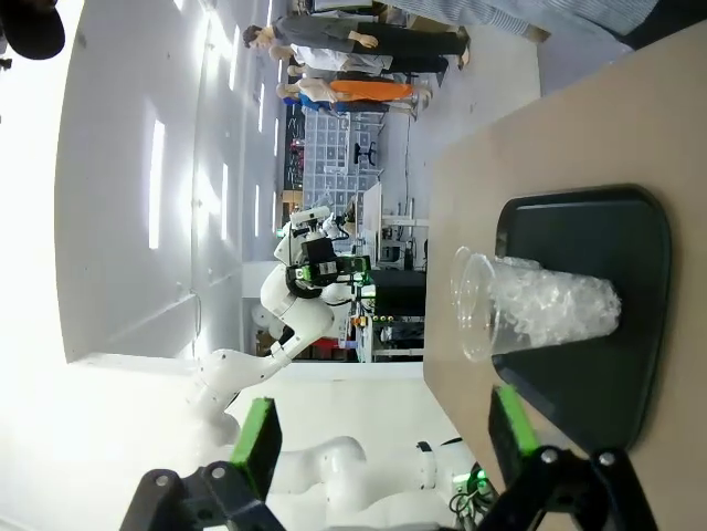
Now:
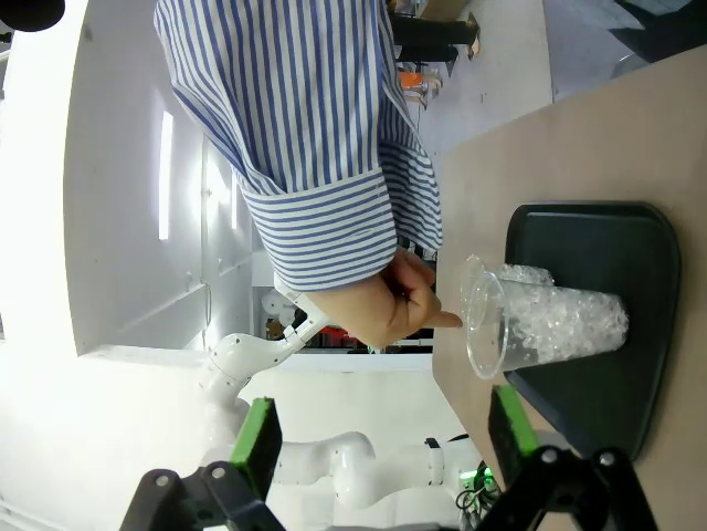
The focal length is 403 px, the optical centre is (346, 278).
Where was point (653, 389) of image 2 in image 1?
[649, 371]
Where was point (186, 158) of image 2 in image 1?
[177, 168]
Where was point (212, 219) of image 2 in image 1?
[202, 229]
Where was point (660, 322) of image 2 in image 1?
[653, 302]
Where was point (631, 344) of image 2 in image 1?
[624, 328]
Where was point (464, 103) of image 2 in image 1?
[454, 113]
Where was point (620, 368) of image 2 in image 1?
[614, 354]
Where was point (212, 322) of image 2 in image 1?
[202, 333]
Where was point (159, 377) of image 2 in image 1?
[149, 385]
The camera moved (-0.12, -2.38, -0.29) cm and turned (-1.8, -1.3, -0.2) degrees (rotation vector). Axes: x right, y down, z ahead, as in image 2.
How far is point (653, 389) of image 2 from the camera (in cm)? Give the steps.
In image 1: (649, 371)
Lens distortion: too large to triangulate
Estimated depth ≈ 26.4 cm
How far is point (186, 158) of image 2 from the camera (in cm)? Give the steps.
In image 1: (177, 168)
Lens distortion: too large to triangulate
Estimated depth ≈ 321.4 cm
